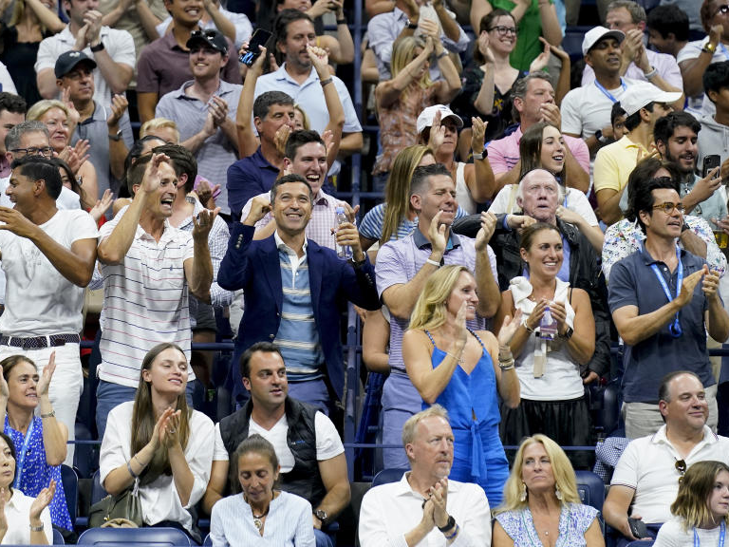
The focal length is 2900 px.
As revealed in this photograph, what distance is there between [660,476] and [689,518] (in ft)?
3.18

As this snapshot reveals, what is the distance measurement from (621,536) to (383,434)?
5.06ft

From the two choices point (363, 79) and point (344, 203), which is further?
point (363, 79)

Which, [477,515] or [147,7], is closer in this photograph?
[477,515]

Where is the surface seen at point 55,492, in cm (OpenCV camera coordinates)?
(-143, 101, 1342)

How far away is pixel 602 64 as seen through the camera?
19.4 m

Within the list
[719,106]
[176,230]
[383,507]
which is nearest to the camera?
[383,507]

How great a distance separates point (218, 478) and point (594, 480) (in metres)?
1.83

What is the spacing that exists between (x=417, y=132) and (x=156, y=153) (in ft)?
11.7

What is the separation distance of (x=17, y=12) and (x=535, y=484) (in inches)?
395

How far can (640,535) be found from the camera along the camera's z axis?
517 inches

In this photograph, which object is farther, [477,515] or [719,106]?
[719,106]

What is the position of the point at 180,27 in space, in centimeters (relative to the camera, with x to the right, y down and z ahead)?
(-128, -171, 2016)

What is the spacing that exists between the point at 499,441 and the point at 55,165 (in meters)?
2.90

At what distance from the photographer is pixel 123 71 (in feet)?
66.6

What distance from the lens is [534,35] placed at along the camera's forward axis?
21919 mm

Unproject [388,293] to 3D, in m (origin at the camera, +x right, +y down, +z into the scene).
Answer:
(0.12, 0.10, 14.46)

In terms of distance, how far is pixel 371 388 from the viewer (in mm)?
15345

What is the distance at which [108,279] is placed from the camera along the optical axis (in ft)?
48.0

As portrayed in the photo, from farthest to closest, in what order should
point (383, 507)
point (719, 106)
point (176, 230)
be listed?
point (719, 106) > point (176, 230) > point (383, 507)

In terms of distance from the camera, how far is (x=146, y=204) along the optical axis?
48.0ft

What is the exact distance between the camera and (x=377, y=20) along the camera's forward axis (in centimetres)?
2149

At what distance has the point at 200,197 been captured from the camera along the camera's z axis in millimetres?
16523
